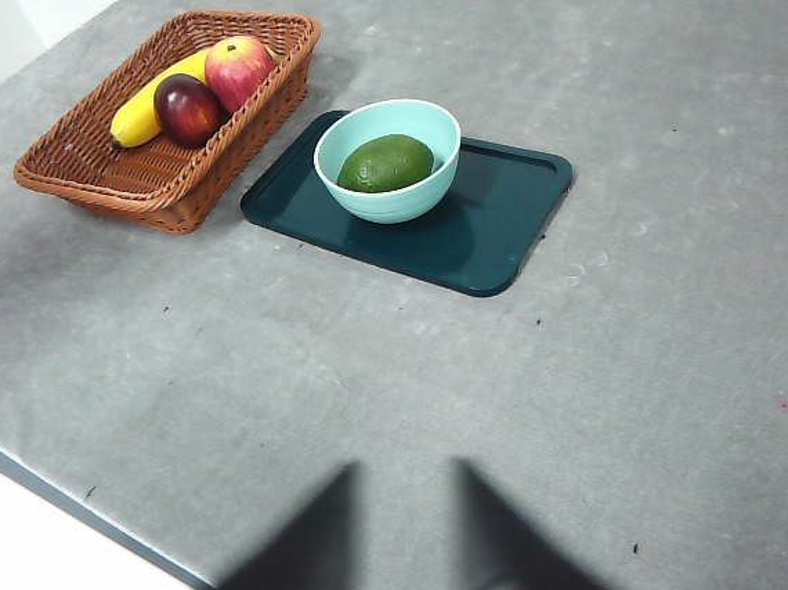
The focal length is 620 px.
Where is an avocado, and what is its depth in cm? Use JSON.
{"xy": [386, 162], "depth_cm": 50.0}
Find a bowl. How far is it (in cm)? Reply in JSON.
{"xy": [389, 198], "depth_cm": 46.9}
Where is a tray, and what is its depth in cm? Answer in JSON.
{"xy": [496, 228], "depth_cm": 50.5}
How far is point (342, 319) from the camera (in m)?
0.48
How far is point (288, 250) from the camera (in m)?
0.53
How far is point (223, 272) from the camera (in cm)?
53.0
